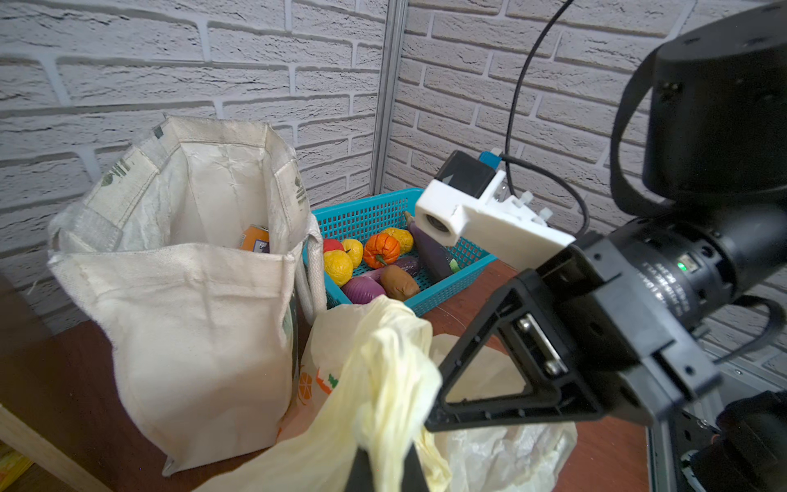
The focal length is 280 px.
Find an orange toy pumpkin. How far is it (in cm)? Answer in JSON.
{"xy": [381, 250], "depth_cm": 54.2}
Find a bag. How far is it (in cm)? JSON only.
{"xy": [187, 301], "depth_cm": 19.9}
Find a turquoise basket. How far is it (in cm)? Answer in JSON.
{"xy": [356, 219], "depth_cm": 58.0}
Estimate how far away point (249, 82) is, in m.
0.471
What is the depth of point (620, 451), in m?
0.372
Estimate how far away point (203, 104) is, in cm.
43.2
